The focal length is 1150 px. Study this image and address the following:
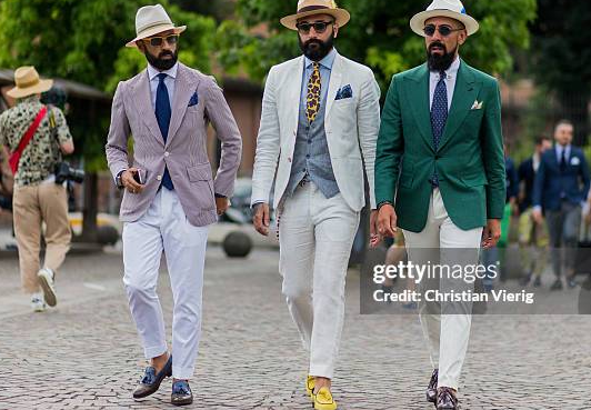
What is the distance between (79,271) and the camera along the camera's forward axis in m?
15.5

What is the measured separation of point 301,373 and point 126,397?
1.32 meters

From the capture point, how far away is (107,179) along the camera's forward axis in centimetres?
3683

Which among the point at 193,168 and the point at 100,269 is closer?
the point at 193,168

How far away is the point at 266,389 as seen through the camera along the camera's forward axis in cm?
653

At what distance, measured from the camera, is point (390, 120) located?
243 inches

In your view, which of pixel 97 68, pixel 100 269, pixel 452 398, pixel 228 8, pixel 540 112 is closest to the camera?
pixel 452 398

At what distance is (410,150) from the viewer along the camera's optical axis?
6.13m

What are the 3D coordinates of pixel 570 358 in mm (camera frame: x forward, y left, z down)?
(8239, -1973, 1100)

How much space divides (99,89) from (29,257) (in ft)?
33.3

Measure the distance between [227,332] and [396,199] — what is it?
3.45m

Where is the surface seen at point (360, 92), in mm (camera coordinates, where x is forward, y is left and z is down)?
(6216, -352, -607)

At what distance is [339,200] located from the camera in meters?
6.12

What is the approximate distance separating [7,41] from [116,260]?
4711mm

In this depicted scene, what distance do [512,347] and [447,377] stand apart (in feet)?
10.4

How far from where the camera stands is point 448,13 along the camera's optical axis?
19.8 ft

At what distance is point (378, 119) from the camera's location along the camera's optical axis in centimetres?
631

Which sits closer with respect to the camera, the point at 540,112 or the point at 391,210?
the point at 391,210

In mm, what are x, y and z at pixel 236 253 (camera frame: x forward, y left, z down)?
(20474, 1059, 871)

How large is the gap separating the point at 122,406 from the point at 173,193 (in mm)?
1156

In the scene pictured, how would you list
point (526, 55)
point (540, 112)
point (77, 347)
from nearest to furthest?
1. point (77, 347)
2. point (540, 112)
3. point (526, 55)

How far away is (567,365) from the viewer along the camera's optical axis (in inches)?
311

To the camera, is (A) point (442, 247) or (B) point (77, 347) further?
(B) point (77, 347)
